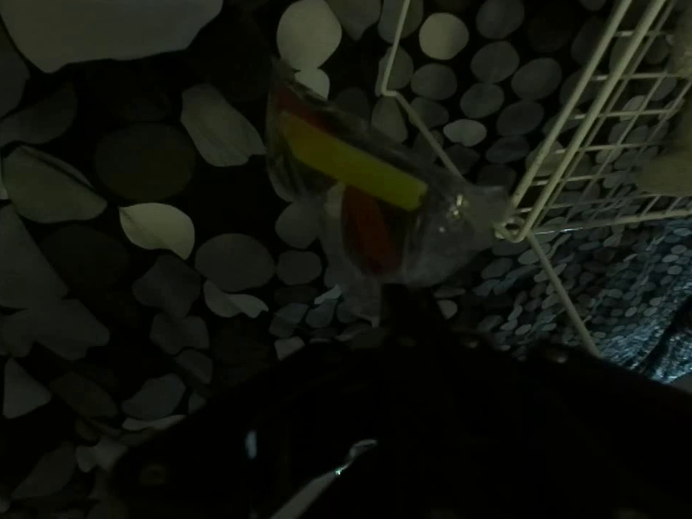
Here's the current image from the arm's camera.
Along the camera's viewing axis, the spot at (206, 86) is 399 mm out.
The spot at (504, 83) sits 503 mm from the camera.
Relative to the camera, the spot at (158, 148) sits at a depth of 429 mm.
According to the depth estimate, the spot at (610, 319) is 963 mm from the camera.
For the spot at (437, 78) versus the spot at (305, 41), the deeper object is the spot at (437, 78).
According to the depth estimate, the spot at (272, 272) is 563 mm from the camera.
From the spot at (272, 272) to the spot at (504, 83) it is 291 mm.
